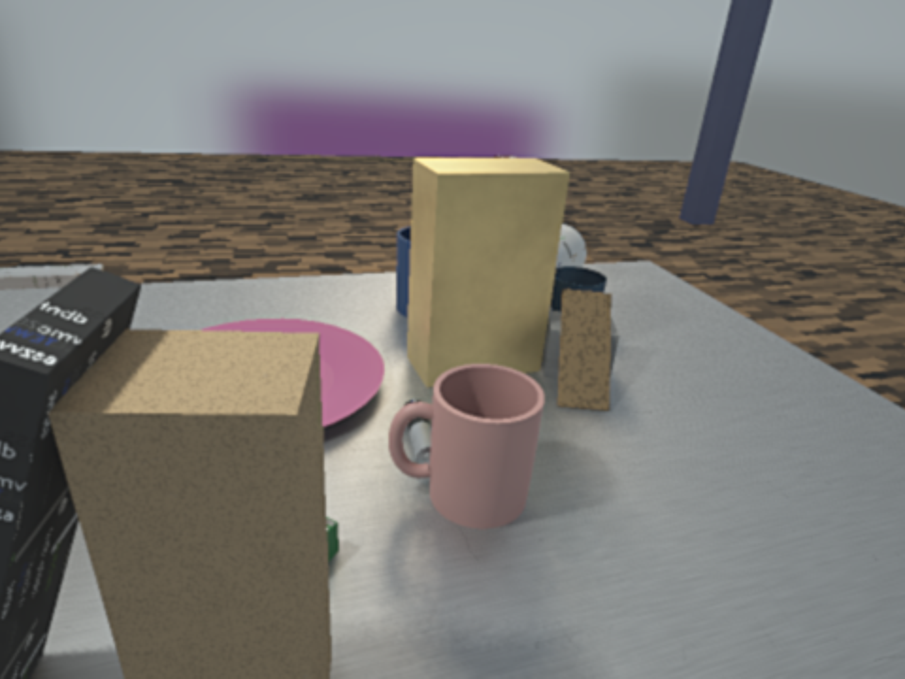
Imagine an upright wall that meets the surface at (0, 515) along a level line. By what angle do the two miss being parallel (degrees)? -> 0
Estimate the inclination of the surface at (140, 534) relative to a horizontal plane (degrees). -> 90
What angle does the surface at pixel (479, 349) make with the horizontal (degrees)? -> 90
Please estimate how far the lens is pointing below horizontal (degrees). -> 27
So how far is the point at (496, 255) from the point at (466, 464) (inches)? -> 8.2
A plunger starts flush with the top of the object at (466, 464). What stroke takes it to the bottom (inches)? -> 3.1
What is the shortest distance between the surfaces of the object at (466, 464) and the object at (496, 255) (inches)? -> 4.3
